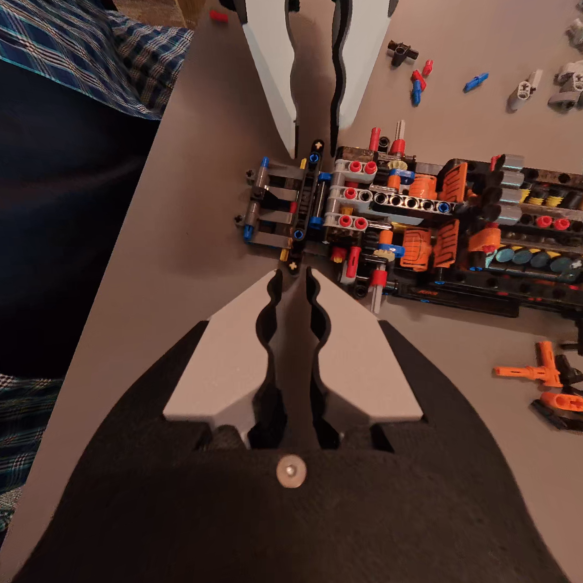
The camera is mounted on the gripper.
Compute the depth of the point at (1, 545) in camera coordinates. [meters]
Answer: Depth: 0.140 meters.
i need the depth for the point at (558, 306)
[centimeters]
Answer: Estimated at 13.6 centimeters.
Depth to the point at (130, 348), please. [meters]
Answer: It's about 0.160 meters away.
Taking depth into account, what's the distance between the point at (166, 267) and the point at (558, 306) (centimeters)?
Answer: Somewhere around 23.3 centimeters.
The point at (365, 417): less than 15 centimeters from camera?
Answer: yes
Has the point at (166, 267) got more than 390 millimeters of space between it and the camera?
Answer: no
